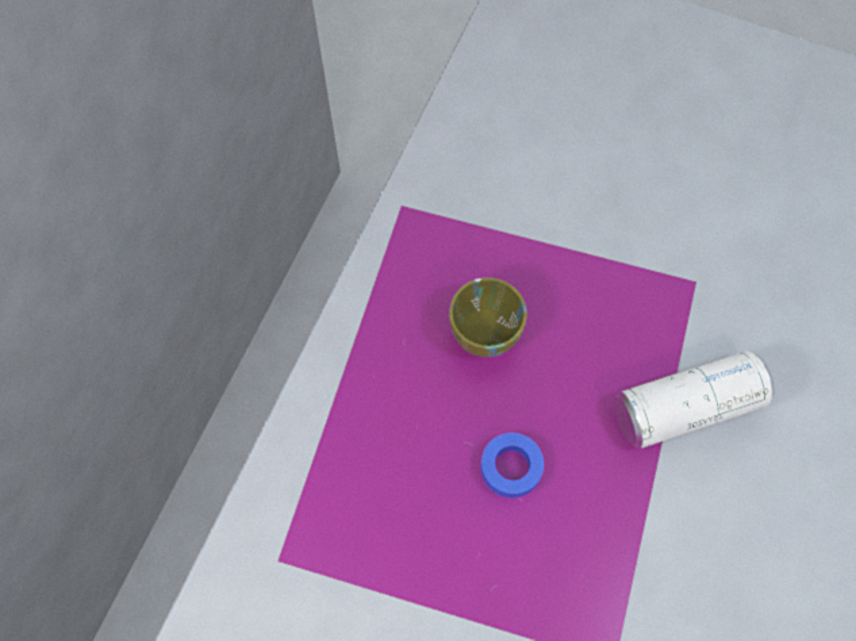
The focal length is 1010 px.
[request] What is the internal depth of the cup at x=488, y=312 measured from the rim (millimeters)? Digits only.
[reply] 46
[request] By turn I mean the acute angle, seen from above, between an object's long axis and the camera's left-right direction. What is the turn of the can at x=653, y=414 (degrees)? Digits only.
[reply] 18
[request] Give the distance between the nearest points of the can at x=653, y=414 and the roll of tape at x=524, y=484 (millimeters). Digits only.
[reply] 80
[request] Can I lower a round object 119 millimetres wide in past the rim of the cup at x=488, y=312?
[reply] nope
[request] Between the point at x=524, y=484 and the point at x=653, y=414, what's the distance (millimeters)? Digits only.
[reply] 130
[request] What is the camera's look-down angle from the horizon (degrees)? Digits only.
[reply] 68
